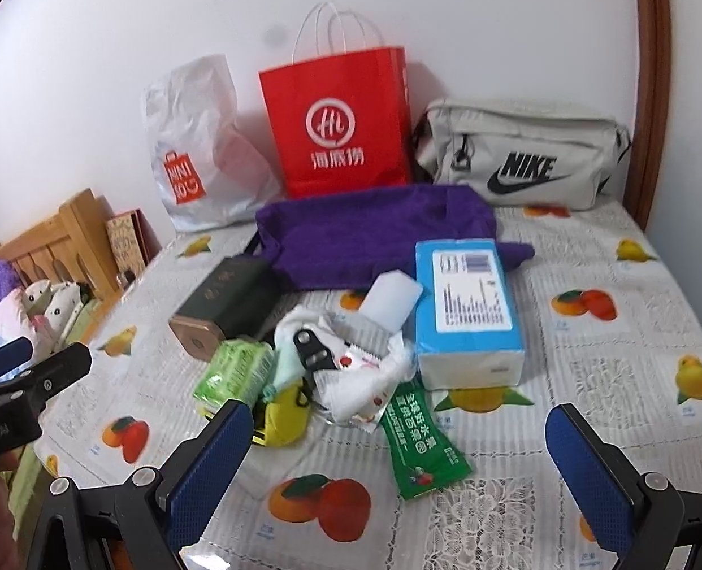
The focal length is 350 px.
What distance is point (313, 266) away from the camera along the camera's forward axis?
42.0cm

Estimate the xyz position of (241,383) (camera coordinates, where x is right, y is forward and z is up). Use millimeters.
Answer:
(-95, 276, -81)

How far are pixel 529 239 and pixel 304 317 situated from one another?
334 mm

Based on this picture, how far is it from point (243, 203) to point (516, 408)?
0.554 metres

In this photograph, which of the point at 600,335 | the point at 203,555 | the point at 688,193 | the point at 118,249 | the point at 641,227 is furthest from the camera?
the point at 118,249

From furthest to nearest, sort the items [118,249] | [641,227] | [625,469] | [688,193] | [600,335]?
1. [118,249]
2. [641,227]
3. [688,193]
4. [600,335]
5. [625,469]

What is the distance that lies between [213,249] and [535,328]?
526 mm

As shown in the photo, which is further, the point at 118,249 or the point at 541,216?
the point at 118,249

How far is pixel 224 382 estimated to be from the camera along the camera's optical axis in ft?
0.906

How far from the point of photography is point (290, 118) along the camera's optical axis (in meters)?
0.550

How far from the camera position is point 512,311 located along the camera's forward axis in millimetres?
278

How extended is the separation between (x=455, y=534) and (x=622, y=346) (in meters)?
0.254

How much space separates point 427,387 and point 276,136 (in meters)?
0.502

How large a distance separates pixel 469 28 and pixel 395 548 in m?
0.740

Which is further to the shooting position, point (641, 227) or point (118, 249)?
point (118, 249)

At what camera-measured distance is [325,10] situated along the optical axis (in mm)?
510

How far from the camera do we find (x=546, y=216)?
49.4 cm

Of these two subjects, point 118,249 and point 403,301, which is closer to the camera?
point 403,301

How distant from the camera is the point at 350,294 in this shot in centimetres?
42.3

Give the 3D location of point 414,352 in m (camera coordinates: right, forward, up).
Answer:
(0.052, 0.284, -0.057)

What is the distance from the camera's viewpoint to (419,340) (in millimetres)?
276

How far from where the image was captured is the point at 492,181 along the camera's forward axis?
50.9 cm

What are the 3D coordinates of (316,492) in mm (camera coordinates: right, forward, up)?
(-32, 240, -163)
